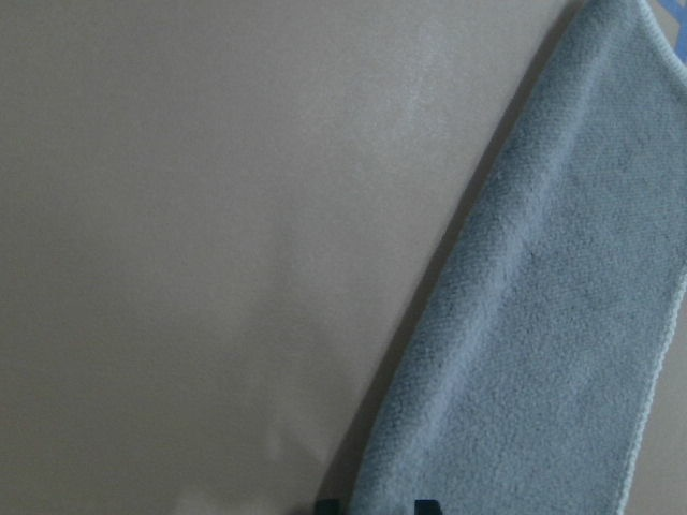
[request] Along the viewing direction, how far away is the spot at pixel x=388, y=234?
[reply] 0.175 meters
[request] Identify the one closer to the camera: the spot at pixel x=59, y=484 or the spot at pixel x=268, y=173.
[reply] The spot at pixel x=59, y=484
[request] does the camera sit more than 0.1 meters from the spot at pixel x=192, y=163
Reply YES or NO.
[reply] YES
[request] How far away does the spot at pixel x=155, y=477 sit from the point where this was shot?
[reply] 0.139 meters
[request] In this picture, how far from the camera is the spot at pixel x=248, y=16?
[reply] 0.158 meters
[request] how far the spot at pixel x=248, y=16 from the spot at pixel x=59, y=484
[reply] 0.145 meters
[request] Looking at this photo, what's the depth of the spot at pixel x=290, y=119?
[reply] 0.162 meters
